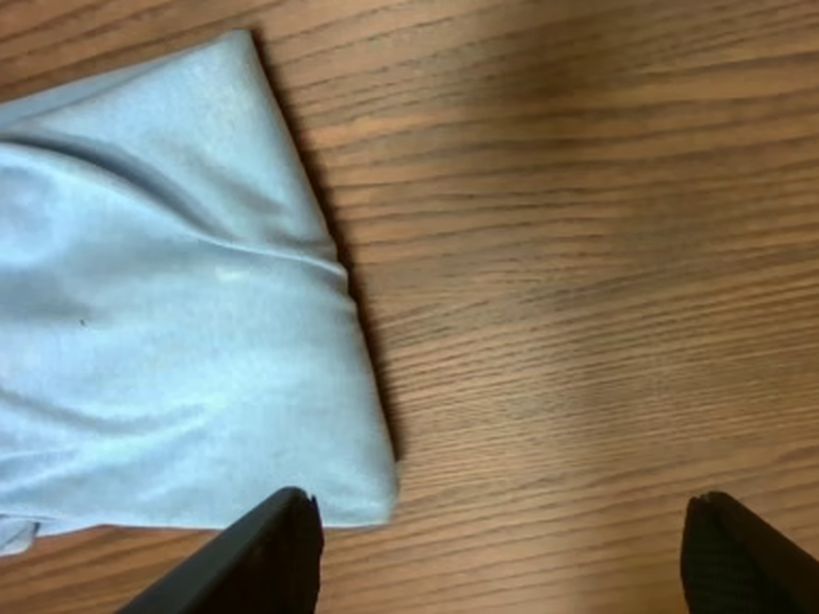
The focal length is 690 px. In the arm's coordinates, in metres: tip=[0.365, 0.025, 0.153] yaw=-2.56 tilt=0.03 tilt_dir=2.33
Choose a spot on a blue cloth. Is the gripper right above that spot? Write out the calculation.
Blue cloth: at (94, 354)
Where the gripper would land: (500, 172)
Gap right in the image ≈ -0.145 m
Gap up in the image ≈ -0.062 m
Image right, in the arm's axes = (cos(yaw), sin(yaw)) = (cos(-2.56), sin(-2.56)) = (-0.836, -0.549)
Image up, in the arm's axes = (-sin(yaw), cos(yaw)) = (0.549, -0.836)
Move = gap right · image right + gap up · image up = -0.145 · (-0.836, -0.549) + (-0.062) · (0.549, -0.836) = (0.087, 0.131) m
Goal = tip + move = (0.365, 0.025) + (0.087, 0.131) = (0.452, 0.156) m
Length of the move = √(0.087² + 0.131²) = 0.157 m
Lined up (within 0.02 m)? 0.157 ≥ 0.02, so no
